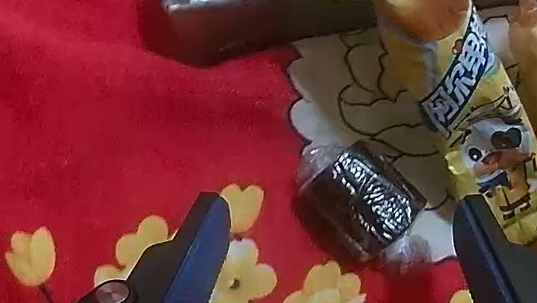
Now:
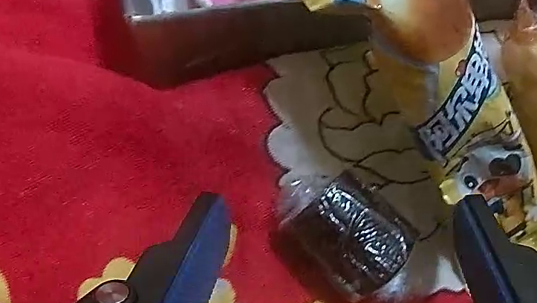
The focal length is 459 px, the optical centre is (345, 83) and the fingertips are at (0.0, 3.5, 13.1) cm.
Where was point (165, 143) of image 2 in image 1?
[199, 116]
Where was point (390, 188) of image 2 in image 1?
[403, 161]
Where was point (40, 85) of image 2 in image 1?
[86, 68]
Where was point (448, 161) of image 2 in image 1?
[451, 133]
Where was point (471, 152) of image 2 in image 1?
[472, 125]
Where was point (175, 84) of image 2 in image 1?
[210, 64]
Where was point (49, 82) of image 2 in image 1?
[94, 65]
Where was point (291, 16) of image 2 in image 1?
[312, 4]
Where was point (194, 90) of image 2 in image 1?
[226, 69]
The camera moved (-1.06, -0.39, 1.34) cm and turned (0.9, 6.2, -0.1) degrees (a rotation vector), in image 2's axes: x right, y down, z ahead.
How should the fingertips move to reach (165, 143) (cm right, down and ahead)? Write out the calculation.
Match in image 1: (199, 116)
Lens distortion: too large to triangulate
Depth ≈ 11.8 cm
Right of the camera ≈ -4.9 cm
Down from the camera ≈ 1.6 cm
From the fingertips = (right, down, depth) - fingertips = (-4.9, 1.6, 11.8) - (0.0, 3.5, 13.1) = (-4.9, -1.9, -1.3) cm
Between the fingers? no
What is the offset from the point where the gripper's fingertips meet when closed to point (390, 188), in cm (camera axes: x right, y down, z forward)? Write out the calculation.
Match in image 1: (403, 161)
Lens distortion: small
With the camera's turn undone = (403, 161) rotated by (-0.9, -6.2, 0.1) degrees = (353, 168)
Shift in x = 353 - 390 = -37 px
Pixels from centre = 353 - 345 = 8 px
Depth = (focal length · move right - pixels from centre · move ahead) / shift = (459 · (-1.06) - 8 · 1.34) / (-37) = (-486.54 - 10.72) / (-37) = -497.26 / (-37) = 13.4 cm
Right of the camera = (x - centre x) · depth / focal length = (390 - 345) · 13.4 / 459 = 1.3 cm
Down from the camera = (y - centre y) · depth / focal length = (188 - 83) · 13.4 / 459 = 3.1 cm
From the fingertips = (right, down, depth) - fingertips = (1.3, 3.1, 13.4) - (0.0, 3.5, 13.1) = (1.3, -0.4, 0.3) cm
Between the fingers? maybe
